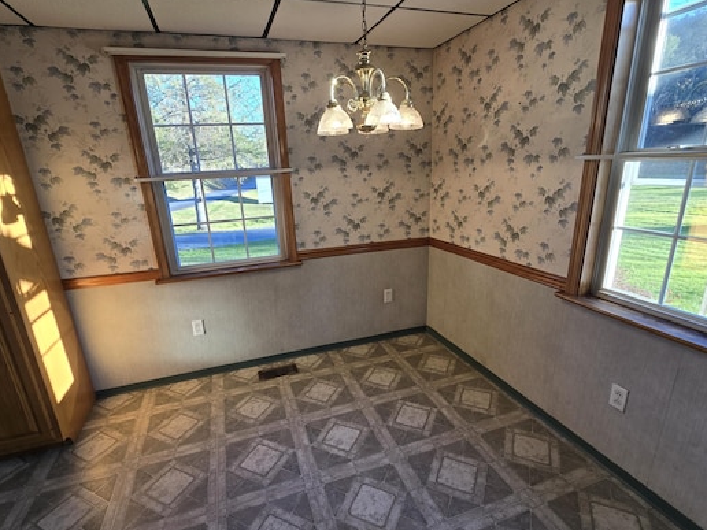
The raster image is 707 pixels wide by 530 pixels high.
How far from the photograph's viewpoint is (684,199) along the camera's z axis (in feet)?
4.81

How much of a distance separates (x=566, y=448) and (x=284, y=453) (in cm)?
153

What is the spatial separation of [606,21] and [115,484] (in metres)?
3.13

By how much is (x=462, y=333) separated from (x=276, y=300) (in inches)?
58.0

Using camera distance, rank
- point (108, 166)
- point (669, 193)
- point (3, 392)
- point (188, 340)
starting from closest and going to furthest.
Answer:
1. point (669, 193)
2. point (3, 392)
3. point (108, 166)
4. point (188, 340)

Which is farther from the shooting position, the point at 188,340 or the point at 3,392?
the point at 188,340

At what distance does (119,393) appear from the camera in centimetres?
252

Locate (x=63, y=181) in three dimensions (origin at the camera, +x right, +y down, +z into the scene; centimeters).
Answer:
(-175, -50, 215)

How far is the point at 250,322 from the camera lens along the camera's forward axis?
9.00 ft

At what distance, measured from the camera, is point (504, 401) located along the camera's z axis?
2.33 m

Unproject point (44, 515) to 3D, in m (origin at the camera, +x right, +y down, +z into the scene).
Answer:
(-1.44, 1.17, 1.61)

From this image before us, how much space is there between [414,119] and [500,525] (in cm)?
171

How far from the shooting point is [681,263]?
4.93 ft

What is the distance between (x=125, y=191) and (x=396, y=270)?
2.06 meters

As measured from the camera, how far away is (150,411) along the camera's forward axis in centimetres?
232

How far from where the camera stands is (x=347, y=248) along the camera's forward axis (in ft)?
9.46

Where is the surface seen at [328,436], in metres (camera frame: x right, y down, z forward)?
(-0.15, 1.00, 2.07)

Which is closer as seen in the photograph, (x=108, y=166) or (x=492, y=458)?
(x=492, y=458)

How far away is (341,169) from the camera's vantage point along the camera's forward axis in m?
2.73

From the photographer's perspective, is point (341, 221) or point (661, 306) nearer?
point (661, 306)

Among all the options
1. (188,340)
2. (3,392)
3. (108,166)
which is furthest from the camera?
(188,340)

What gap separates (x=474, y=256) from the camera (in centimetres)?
257

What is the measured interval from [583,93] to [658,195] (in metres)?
0.57
